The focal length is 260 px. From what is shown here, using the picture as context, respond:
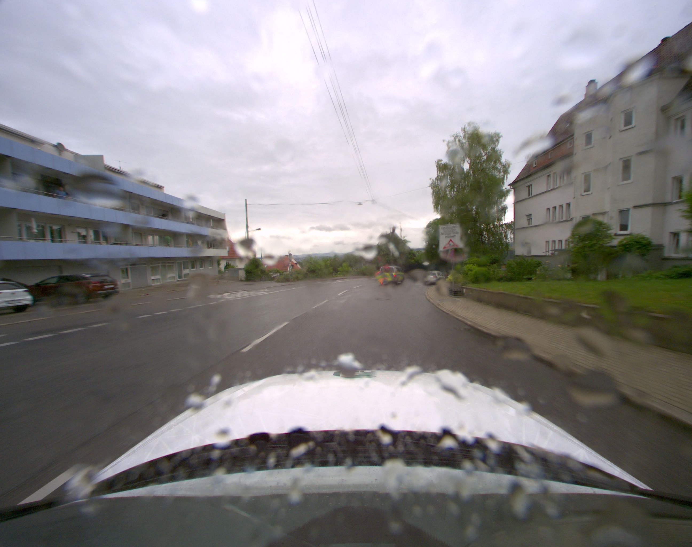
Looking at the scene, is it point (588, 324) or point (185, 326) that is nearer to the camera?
point (588, 324)

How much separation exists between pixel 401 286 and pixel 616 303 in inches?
821

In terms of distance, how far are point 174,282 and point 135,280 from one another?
5.54 meters

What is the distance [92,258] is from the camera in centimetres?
1845

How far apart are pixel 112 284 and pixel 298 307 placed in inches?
460

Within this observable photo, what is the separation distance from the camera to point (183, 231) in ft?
95.9

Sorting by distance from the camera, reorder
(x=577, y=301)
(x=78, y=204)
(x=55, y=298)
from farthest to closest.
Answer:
(x=78, y=204)
(x=55, y=298)
(x=577, y=301)

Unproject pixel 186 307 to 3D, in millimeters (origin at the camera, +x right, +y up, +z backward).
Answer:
(-7405, -1580, -11641)

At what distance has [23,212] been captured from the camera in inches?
595

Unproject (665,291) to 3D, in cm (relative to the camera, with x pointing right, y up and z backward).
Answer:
(637, -40, -524)

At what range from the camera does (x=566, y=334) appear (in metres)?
5.37

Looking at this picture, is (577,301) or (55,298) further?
(55,298)

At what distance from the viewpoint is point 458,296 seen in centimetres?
1388

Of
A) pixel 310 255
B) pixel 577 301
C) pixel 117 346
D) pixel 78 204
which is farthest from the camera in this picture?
pixel 310 255

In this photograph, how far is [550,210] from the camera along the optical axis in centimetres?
2377

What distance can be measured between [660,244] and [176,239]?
40378 millimetres

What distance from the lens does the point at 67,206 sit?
1690cm

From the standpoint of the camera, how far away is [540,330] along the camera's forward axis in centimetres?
582

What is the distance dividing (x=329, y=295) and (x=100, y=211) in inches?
720

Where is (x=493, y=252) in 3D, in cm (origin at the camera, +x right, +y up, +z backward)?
(1648, 222, -2984)

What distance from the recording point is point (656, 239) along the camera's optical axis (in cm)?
1451

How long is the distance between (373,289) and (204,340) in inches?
675

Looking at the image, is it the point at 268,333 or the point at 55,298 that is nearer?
the point at 268,333
